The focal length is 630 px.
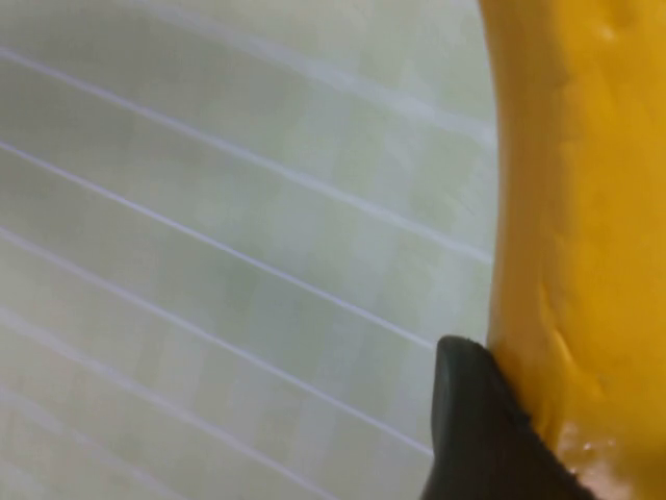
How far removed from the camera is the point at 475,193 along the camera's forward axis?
315 mm

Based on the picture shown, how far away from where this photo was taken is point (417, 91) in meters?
0.320

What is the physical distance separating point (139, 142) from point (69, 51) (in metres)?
0.077

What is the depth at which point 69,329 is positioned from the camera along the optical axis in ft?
1.438

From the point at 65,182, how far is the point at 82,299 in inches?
3.11

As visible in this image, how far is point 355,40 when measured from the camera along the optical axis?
0.330 meters

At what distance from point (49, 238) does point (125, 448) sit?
152 millimetres

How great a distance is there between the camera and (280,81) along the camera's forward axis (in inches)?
13.83

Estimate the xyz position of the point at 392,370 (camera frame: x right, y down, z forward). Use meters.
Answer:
(0.035, 0.058, 0.346)

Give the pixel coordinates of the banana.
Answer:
(583,230)

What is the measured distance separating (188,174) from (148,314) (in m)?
0.096

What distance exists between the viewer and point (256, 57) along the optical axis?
0.355 m

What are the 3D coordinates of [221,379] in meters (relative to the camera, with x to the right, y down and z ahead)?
(-0.067, 0.072, 0.393)

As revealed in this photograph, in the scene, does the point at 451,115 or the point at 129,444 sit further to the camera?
the point at 129,444

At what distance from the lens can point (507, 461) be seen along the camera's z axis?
0.235 feet

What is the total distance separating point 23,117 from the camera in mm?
428
